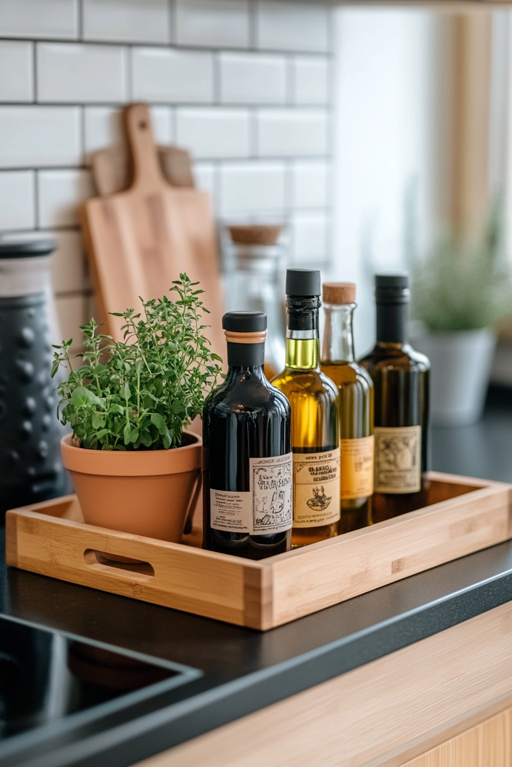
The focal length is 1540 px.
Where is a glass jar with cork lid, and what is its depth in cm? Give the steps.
Location: (257, 281)
Edge pixels: (246, 224), (275, 374)
Apparent size = √((275 - 246)² + (374 - 224)²) = 153 px
Actual size ≈ 18.9 cm
Distance from the camera = focal length · actual size / apparent size = 1540 · 18.9 / 153 = 190.2 cm
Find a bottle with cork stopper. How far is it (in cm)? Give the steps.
Location: (348, 404)
Edge pixels: (337, 282), (362, 526)
Apparent size = √((362 - 337)² + (526 - 282)²) = 245 px
Actual size ≈ 22.8 cm
Distance from the camera = focal length · actual size / apparent size = 1540 · 22.8 / 245 = 143.3 cm
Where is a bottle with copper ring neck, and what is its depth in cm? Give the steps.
Location: (246, 452)
Edge pixels: (244, 311), (248, 557)
Apparent size = √((248 - 244)² + (557 - 311)²) = 246 px
Actual size ≈ 20.8 cm
Distance from the camera = focal length · actual size / apparent size = 1540 · 20.8 / 246 = 130.2 cm
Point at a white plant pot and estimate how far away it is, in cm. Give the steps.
Location: (458, 374)
Edge pixels: (454, 425), (460, 330)
Apparent size = √((460 - 454)² + (425 - 330)²) = 95 px
Actual size ≈ 13.4 cm
Distance from the camera = focal length · actual size / apparent size = 1540 · 13.4 / 95 = 217.2 cm
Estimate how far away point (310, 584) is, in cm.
128.4
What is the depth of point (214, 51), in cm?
194.3
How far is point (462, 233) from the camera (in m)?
2.455
